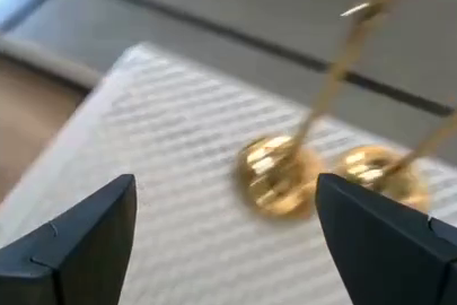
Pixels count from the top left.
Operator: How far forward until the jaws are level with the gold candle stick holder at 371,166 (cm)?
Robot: Close to 13.5 cm.
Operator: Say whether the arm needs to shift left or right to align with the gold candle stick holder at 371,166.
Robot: Should be right.
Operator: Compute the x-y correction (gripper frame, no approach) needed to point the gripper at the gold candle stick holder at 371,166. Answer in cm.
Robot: Go 10.9 cm right and 5.6 cm down.
